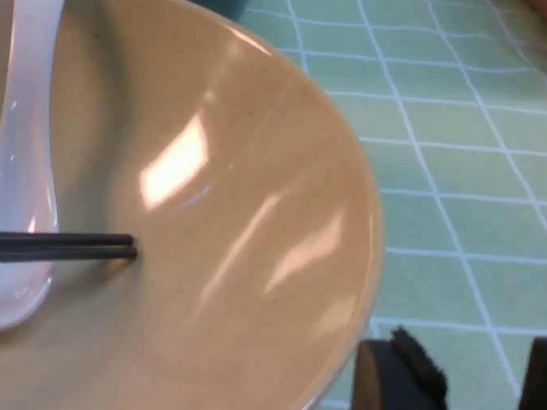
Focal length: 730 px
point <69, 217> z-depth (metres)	0.25
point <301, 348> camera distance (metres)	0.17
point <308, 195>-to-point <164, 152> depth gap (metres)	0.04
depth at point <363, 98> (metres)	0.38
